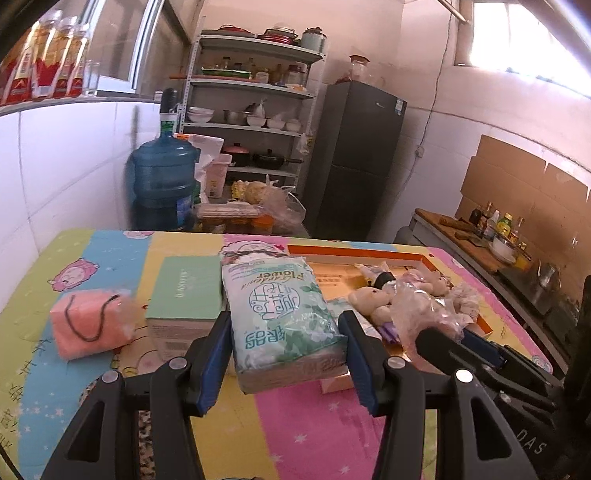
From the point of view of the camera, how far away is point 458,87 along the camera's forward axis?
128.0 cm

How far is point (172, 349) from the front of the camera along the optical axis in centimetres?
17.9

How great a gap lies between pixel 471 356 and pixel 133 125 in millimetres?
1039

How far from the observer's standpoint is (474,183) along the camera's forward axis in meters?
1.29

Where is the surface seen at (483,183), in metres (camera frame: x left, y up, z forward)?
(-1.250, 0.397, 1.207)

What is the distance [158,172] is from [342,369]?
2.924 ft

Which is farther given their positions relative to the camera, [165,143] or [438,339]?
[165,143]

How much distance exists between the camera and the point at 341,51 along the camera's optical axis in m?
1.77

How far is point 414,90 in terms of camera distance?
1.73m

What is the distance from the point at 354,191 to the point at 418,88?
48.13 inches

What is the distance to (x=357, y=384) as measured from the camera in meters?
0.08

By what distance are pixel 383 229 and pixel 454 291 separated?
200.5 cm

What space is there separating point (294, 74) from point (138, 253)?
6.814 ft

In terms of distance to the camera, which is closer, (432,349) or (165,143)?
(432,349)

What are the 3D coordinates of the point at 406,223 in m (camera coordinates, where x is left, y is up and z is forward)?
(-0.973, 0.152, 1.965)

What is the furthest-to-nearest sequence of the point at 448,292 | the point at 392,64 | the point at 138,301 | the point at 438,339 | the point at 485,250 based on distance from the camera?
the point at 392,64, the point at 485,250, the point at 448,292, the point at 138,301, the point at 438,339

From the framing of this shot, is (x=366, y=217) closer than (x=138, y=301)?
No

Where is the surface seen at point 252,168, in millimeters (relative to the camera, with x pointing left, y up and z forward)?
(354, 596, 1919)

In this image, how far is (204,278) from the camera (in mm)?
212

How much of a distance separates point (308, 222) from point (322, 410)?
6.700 ft

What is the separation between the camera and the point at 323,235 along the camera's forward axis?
211.0 centimetres

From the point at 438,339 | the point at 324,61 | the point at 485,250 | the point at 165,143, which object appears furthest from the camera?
the point at 324,61

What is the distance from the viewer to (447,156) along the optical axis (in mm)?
1514
